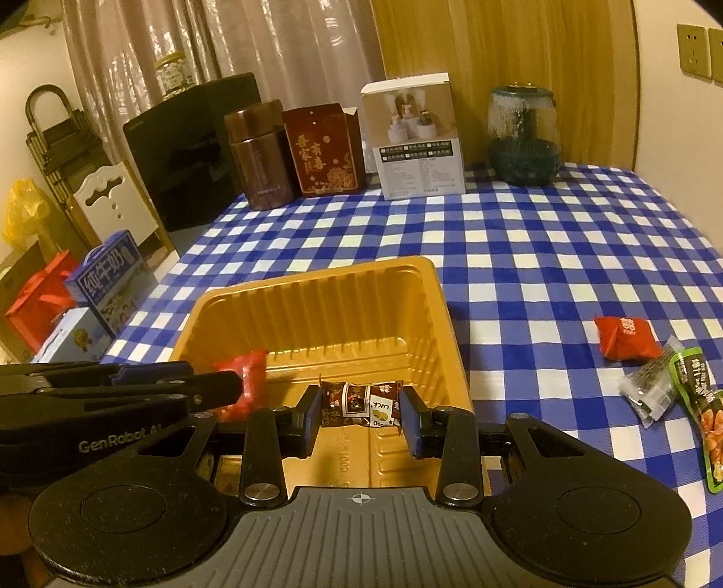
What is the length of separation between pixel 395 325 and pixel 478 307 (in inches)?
3.32

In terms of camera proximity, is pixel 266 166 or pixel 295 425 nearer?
pixel 295 425

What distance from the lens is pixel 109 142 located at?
1481 millimetres

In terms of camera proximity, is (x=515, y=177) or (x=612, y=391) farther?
(x=515, y=177)

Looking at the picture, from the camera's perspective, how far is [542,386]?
22.9cm

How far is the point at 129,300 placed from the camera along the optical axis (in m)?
0.78

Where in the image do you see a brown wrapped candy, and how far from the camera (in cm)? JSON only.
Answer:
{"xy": [359, 404], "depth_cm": 13.2}

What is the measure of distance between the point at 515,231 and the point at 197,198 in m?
0.79

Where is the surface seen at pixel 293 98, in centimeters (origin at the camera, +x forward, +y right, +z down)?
(127.3, -29.7, -95.9)

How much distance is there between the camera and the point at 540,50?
39.5 cm

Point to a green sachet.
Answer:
(703, 407)

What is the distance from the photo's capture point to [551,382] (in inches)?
9.02

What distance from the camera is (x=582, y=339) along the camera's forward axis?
250mm

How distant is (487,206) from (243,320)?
1.209ft

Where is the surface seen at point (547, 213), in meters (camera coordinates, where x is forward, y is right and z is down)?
(0.412, 0.266, -0.141)

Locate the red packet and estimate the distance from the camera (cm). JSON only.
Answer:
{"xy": [626, 339], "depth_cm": 21.0}

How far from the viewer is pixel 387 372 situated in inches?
10.82

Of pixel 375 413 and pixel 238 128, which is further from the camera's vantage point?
pixel 238 128

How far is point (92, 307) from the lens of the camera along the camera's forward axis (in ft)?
2.15

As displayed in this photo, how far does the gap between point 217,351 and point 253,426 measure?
22.5 centimetres
